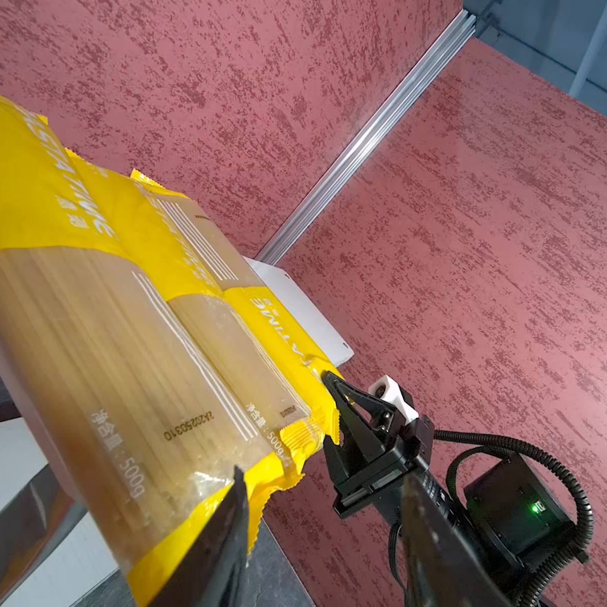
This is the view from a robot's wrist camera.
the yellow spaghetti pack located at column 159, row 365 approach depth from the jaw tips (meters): 0.07
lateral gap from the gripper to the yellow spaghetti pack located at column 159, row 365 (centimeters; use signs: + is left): 7
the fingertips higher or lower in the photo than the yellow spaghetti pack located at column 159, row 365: lower
